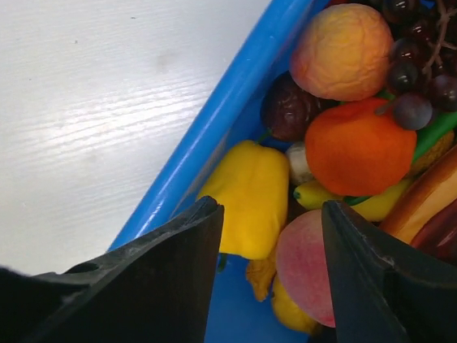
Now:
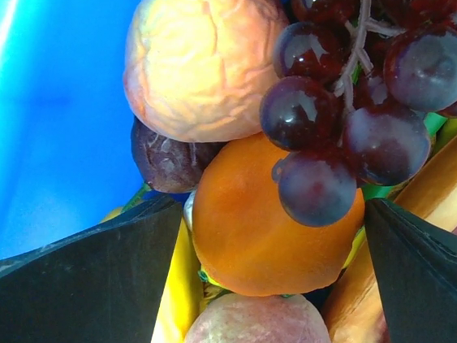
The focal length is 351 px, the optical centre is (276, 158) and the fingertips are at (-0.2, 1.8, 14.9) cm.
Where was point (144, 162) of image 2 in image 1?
[275, 113]
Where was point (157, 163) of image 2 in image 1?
[283, 115]
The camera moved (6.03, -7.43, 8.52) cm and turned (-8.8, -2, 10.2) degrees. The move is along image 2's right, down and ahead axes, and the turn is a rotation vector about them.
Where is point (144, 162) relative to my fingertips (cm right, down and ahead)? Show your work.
Match in image 1: (275, 113)
Lens distortion: small
Corrected for the turn = (275, 113) rotated by (8.8, 2, -10.2) degrees = (274, 57)
Disparity in x = 274 − 144 = 130 px
Pixels from centre = 274 − 276 = -2 px
Depth = (focal length × move right − pixels from centre × move ahead) / disparity = (351 × 6.03 − (-2) × 8.52) / 130 = (2116.53 − (-17.04)) / 130 = 2133.57 / 130 = 16.4 cm
Right of the camera = (x − centre x) × depth / focal length = (144 − 276) × 16.4 / 351 = -6.2 cm
Down from the camera = (y − centre y) × depth / focal length = (162 − 158) × 16.4 / 351 = 0.2 cm
Offset = (right, down, depth) − fingertips = (-6.2, 0.2, 16.4) − (-0.2, 1.8, 14.9) = (-6.0, -1.6, 1.5) cm
If I closed now, would that point be between the fingertips? no
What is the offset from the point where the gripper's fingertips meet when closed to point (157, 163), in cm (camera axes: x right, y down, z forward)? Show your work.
Match in image 1: (283, 115)
Lens distortion: small
Corrected for the turn = (283, 115) rotated by (8.8, 2, -10.2) degrees = (283, 57)
Disparity in x = 283 − 157 = 126 px
Pixels from centre = 283 − 276 = 7 px
Depth = (focal length × move right − pixels from centre × move ahead) / disparity = (351 × 6.03 − 7 × 8.52) / 126 = (2116.53 − 59.64) / 126 = 2056.89 / 126 = 16.3 cm
Right of the camera = (x − centre x) × depth / focal length = (157 − 276) × 16.3 / 351 = -5.5 cm
Down from the camera = (y − centre y) × depth / focal length = (163 − 158) × 16.3 / 351 = 0.2 cm
Offset = (right, down, depth) − fingertips = (-5.5, 0.2, 16.3) − (-0.2, 1.8, 14.9) = (-5.3, -1.6, 1.4) cm
If I closed now, would that point be between the fingertips? no
